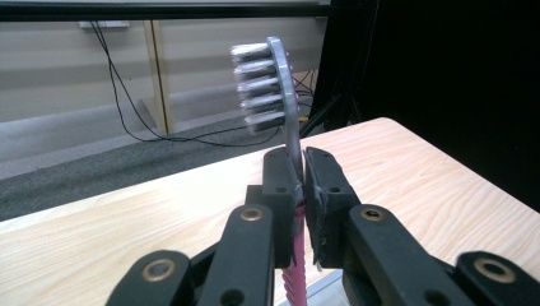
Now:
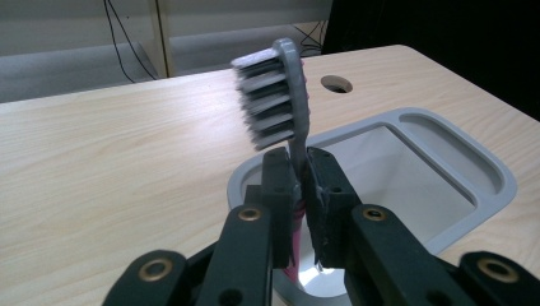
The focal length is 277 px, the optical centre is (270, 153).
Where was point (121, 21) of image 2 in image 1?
[123, 82]
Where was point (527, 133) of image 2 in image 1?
[501, 209]
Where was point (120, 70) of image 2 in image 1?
[120, 125]
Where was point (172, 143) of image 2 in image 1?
[183, 247]
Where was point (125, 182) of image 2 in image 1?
hidden
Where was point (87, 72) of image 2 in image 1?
[88, 127]
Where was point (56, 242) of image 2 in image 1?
out of view
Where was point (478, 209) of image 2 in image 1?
out of view
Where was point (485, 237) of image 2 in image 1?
out of view
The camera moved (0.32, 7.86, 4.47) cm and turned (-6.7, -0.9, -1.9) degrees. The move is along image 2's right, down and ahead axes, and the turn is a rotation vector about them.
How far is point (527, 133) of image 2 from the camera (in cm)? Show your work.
Match in image 1: (501, 209)
Lens distortion: small
Without the rotation = (501, 209) rotated by (6.7, 0.9, 1.9) degrees = (503, 184)
Shift in y = 184 - 133 = 51 px
Pixels from centre = 184 - 153 = 31 px
Depth = (focal length * move down - pixels from centre * move ahead) / shift = (277 * 7.86 - 31 * 4.47) / 51 = (2177.22 - 138.57) / 51 = 2038.65 / 51 = 40.0 cm
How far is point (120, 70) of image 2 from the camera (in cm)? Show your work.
Match in image 1: (120, 125)
Lens distortion: small
Without the rotation = (120, 125) rotated by (6.7, 0.9, 1.9) degrees = (124, 87)
Shift in y = 87 - 70 = 17 px
Pixels from centre = 87 - 153 = -66 px
Depth = (focal length * move down - pixels from centre * move ahead) / shift = (277 * 7.86 - (-66) * 4.47) / 17 = (2177.22 - (-295.02)) / 17 = 2472.24 / 17 = 145.4 cm
